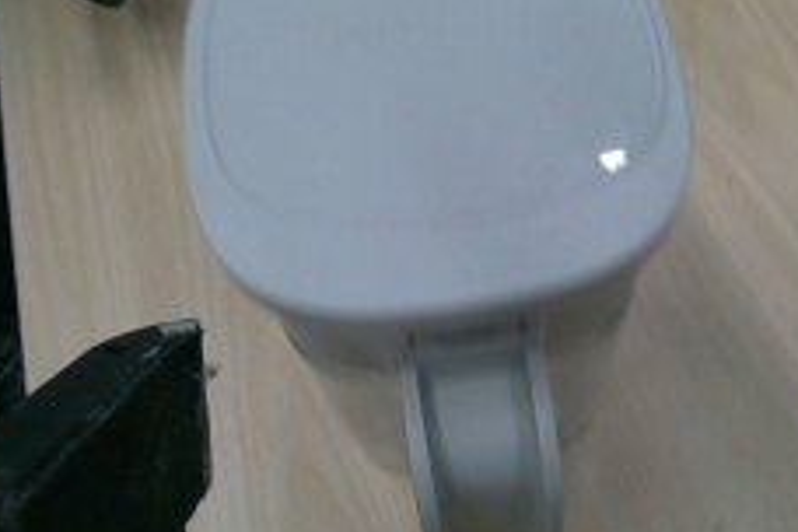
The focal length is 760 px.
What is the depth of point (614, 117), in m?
0.117
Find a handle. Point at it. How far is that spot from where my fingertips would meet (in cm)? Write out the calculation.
Where the fingertips would meet: pixel (525, 341), depth ≈ 11.2 cm
Handle: pixel (477, 400), depth ≈ 11.8 cm
Forward = object depth − fingertip depth = 11.8 − 11.2 = 0.6 cm
Right of the fingertips ≈ -0.7 cm
Down from the fingertips ≈ 1.0 cm
Distance = √(forward² + right² + down²) = √(0.6² + (-0.7)² + 1.0²) = 1.4 cm
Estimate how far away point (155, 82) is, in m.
0.270
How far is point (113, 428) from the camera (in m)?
0.071
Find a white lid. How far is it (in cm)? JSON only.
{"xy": [435, 113], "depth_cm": 11.9}
